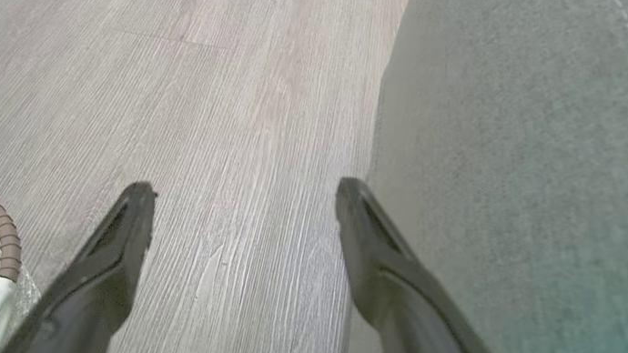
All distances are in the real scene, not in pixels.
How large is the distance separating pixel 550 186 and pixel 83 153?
1.547 feet

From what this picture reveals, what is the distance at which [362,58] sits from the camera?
626mm

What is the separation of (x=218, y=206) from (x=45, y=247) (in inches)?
6.77

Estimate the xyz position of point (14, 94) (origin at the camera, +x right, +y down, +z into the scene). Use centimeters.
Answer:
(-37.3, -10.0, 50.9)

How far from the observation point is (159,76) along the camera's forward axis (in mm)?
558

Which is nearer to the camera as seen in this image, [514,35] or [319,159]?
[514,35]

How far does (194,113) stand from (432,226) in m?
0.408

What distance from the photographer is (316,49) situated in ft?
2.053

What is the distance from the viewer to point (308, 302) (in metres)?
0.428

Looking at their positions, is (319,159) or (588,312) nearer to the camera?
(588,312)

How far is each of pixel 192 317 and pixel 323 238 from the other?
14.5 cm

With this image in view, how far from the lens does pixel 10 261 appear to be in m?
0.256

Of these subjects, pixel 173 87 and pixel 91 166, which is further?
pixel 173 87

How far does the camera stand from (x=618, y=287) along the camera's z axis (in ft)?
0.344

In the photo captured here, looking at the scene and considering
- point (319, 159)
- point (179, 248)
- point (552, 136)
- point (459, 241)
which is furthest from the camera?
point (319, 159)

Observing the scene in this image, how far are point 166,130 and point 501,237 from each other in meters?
0.439

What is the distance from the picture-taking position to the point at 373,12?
690 millimetres

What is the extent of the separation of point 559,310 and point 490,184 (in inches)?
1.88

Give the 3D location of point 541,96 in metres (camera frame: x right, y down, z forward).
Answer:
(0.068, -0.025, 0.147)

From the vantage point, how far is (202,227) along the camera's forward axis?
1.484 feet

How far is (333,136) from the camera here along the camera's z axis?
1.773ft

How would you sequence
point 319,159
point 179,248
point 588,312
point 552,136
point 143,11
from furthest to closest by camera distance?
1. point 143,11
2. point 319,159
3. point 179,248
4. point 552,136
5. point 588,312

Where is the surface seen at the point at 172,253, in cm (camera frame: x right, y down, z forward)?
(-13.6, 7.5, 43.2)
